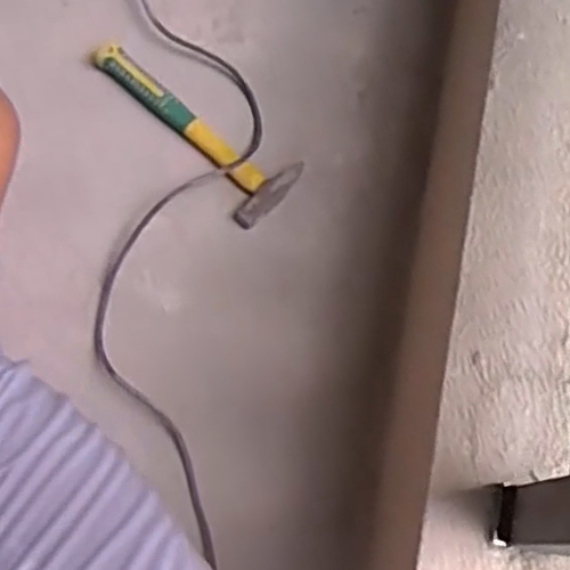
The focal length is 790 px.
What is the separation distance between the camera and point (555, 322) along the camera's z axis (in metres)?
0.65

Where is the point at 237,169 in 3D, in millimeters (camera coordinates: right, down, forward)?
(-53, -127, 880)

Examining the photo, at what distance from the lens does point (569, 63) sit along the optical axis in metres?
0.73

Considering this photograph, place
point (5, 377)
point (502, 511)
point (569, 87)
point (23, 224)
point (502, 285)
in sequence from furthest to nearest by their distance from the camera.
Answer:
point (23, 224)
point (569, 87)
point (502, 285)
point (502, 511)
point (5, 377)

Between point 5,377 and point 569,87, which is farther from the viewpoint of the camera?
point 569,87

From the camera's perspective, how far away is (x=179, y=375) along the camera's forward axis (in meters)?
0.80

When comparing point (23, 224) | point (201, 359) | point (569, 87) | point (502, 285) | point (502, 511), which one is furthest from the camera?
point (23, 224)

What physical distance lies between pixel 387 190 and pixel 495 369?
33.0cm

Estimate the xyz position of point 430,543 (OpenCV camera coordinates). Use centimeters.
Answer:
(10.7, 19.0, 57.9)

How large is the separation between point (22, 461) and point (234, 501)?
1.762 ft

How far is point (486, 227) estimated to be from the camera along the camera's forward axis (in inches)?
26.22

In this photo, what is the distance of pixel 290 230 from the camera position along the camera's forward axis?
889mm

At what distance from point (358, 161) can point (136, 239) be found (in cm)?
26.5

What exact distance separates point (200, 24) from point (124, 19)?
95mm

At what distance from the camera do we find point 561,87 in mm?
717

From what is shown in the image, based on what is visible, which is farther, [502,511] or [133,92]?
[133,92]

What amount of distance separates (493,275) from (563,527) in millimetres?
224

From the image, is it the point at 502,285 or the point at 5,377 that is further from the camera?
the point at 502,285

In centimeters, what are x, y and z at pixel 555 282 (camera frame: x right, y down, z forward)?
(22.1, -0.2, 65.6)

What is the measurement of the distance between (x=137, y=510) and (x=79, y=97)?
2.431 feet

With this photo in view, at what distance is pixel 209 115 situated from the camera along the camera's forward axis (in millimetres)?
908

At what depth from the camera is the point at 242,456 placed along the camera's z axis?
0.80 meters

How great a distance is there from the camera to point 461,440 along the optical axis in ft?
1.99
